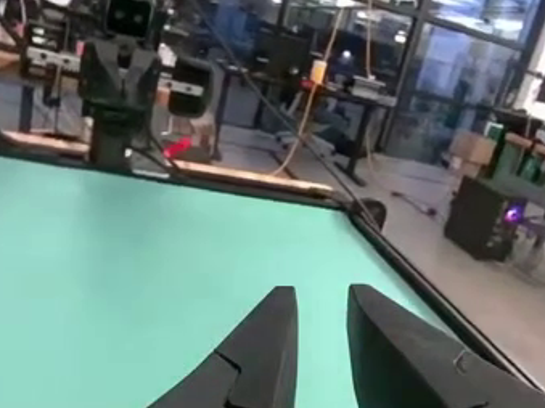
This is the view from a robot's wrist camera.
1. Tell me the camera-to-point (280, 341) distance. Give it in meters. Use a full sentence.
The distance between the lens and point (280, 341) is 0.08 m.
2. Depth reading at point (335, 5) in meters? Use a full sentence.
The z-distance from the camera to point (335, 5) is 4.70 m.
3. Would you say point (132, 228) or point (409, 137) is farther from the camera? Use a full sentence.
For point (132, 228) versus point (409, 137), the deeper object is point (409, 137).
